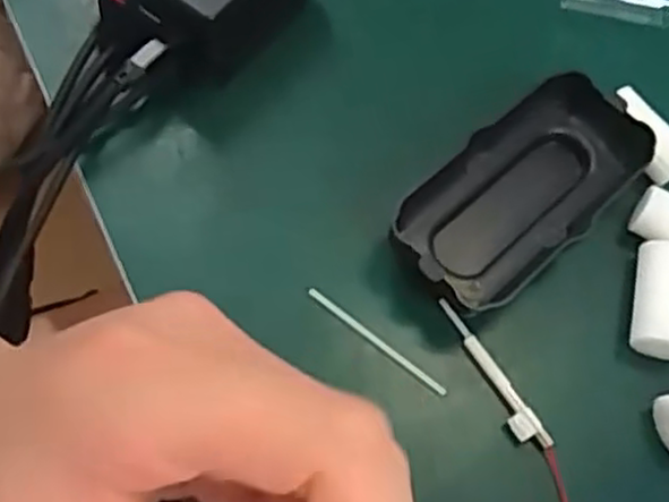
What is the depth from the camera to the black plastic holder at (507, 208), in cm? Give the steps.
Opposite edges: (423, 281), (616, 103)
Physical size parallel to the image plane: about 10.3 cm
Size in pixels = sqrt((616 - 423)^2 + (281 - 103)^2) = 263 px
Focal length: about 810 px
Distance = focal length * physical size / size in pixels = 810 * 10.3 / 263 = 31.7 cm
